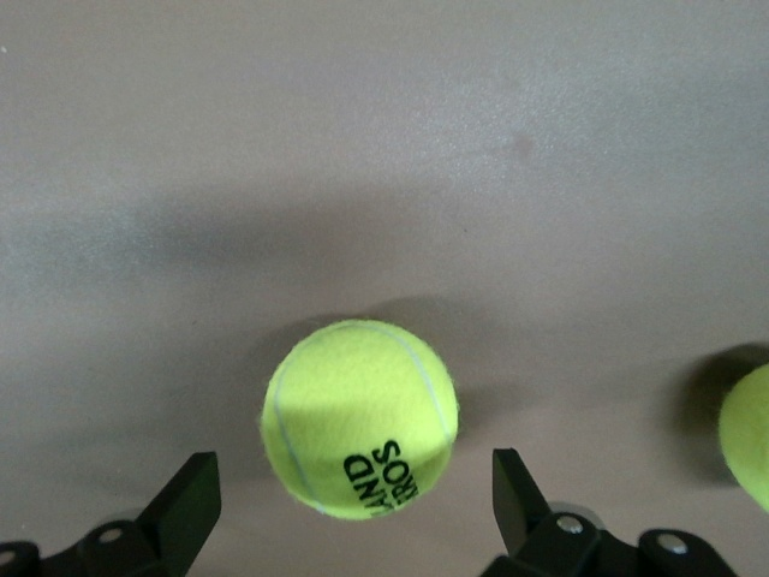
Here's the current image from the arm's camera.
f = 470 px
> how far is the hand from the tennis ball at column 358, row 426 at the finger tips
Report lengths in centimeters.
Approximately 3.8 centimeters.
